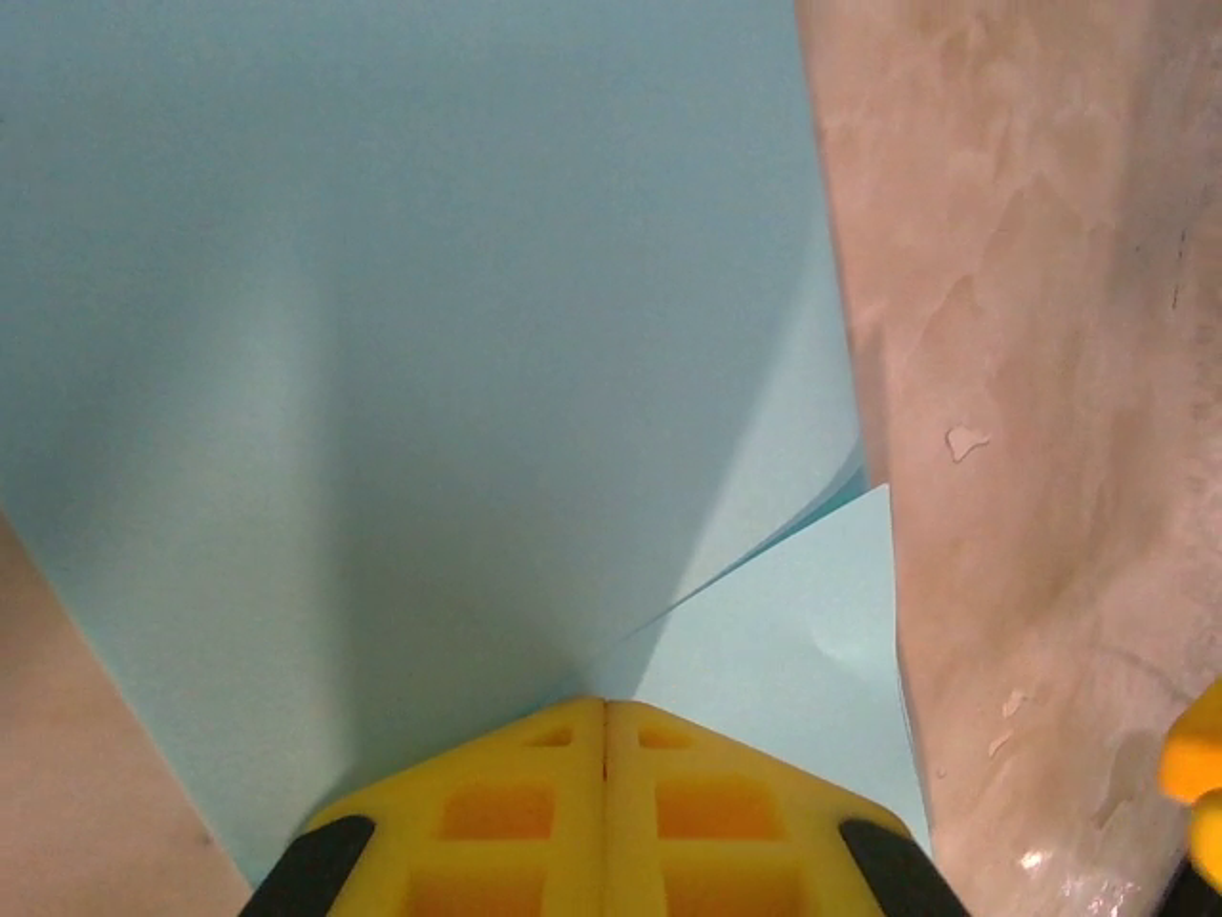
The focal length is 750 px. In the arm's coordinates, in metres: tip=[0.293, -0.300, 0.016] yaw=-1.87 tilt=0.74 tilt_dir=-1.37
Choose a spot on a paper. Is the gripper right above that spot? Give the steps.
Paper: at (480, 342)
Where the gripper would land: (593, 732)
Offset right in the image ≈ -0.016 m
Offset up in the image ≈ 0.048 m
Image right, in the arm's axes = (cos(yaw), sin(yaw)) = (cos(-1.87), sin(-1.87)) = (-0.295, -0.956)
Image up, in the arm's axes = (-sin(yaw), cos(yaw)) = (0.956, -0.295)
Move = offset right × image right + offset up × image up = -0.016 × (-0.295, -0.956) + 0.048 × (0.956, -0.295) = (0.051, 0.001) m
New position = tip + move = (0.293, -0.300) + (0.051, 0.001) = (0.344, -0.299) m
Distance to move = √(0.051² + 0.001²) = 0.051 m
Lined up (within 0.02 m)? 0.051 ≥ 0.02, so no
